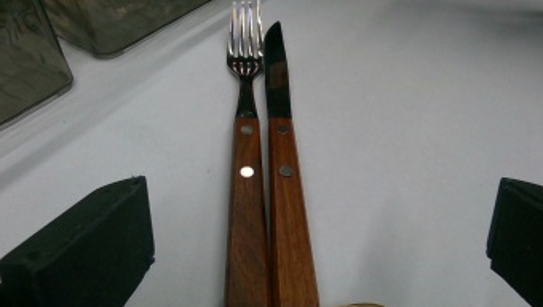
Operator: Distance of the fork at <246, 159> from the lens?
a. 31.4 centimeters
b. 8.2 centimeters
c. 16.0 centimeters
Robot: c.
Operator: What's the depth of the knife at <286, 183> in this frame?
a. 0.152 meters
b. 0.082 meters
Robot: a.
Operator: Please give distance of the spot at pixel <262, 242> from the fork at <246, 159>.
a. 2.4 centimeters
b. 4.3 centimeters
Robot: b.
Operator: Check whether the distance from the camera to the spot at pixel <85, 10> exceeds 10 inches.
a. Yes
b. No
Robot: b.
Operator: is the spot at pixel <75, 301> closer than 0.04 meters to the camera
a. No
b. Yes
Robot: a.
